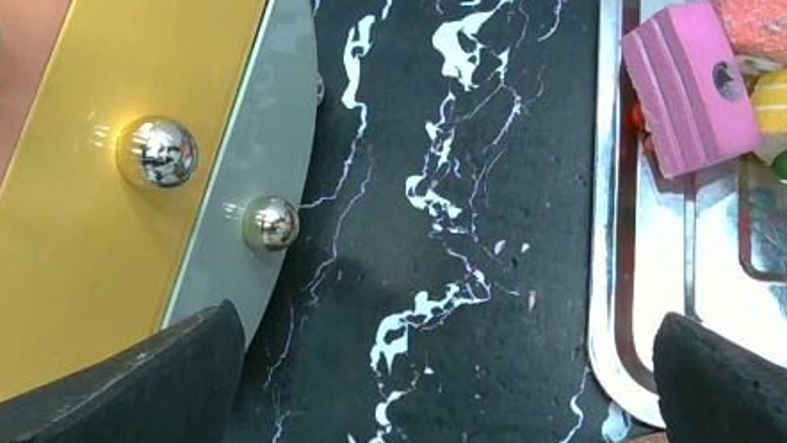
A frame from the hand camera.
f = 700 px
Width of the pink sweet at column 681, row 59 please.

4.1 cm

